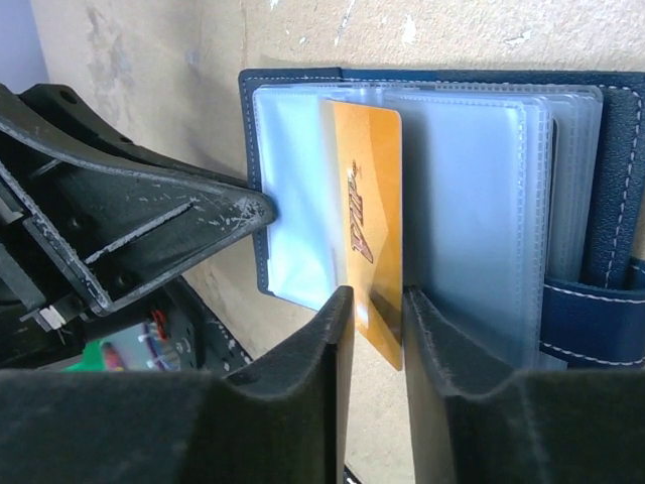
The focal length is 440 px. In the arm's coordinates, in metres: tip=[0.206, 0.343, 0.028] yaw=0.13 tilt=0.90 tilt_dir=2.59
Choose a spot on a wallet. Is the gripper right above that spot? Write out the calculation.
Wallet: pixel (584, 310)
Spot straight below the gripper: (378, 294)
Error right in the image ~ 0.066 m
Error up in the image ~ 0.019 m, after correcting for the viewing angle (in raw pixels, the point is below the landing spot)
Image right, in the arm's axes = (cos(yaw), sin(yaw)) = (cos(0.13), sin(0.13)) = (0.992, 0.130)
Image up, in the arm's axes = (-sin(yaw), cos(yaw)) = (-0.130, 0.992)
Move = error right * image right + error up * image up = 0.066 * (0.992, 0.130) + 0.019 * (-0.130, 0.992) = (0.063, 0.027) m
New position = tip + move = (0.206, 0.343) + (0.063, 0.027) = (0.269, 0.370) m
Distance to move = sqrt(0.063**2 + 0.027**2) = 0.069 m
Lined up (within 0.02 m)? 0.069 >= 0.02, so no
